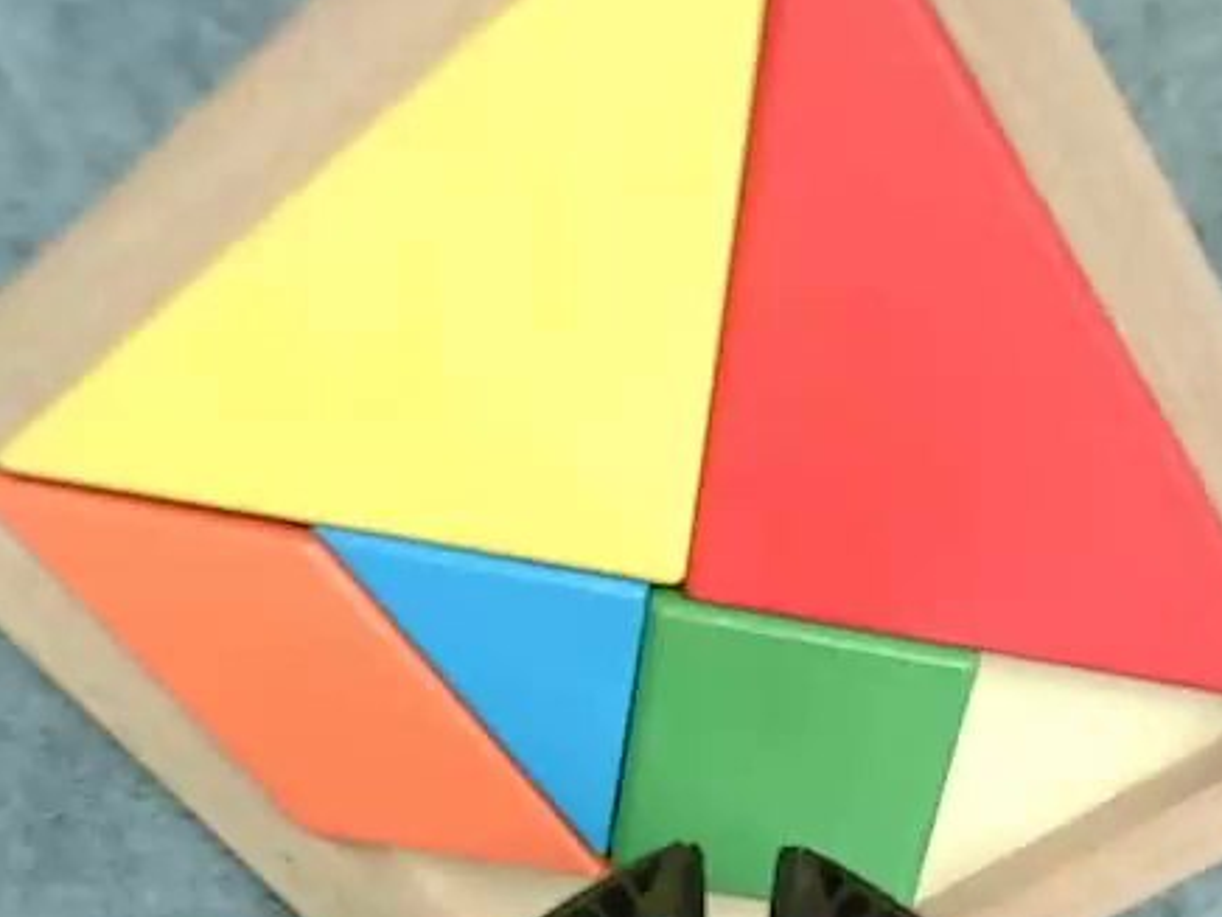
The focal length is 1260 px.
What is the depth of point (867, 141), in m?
0.110
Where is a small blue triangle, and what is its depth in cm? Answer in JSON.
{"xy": [536, 643], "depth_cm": 13.1}
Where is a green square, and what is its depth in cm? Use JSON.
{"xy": [786, 730], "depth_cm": 13.6}
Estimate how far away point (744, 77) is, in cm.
10.7
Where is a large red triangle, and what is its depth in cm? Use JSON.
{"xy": [945, 461], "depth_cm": 12.3}
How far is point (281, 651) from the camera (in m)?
0.132
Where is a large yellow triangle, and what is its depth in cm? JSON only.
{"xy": [455, 349], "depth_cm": 11.8}
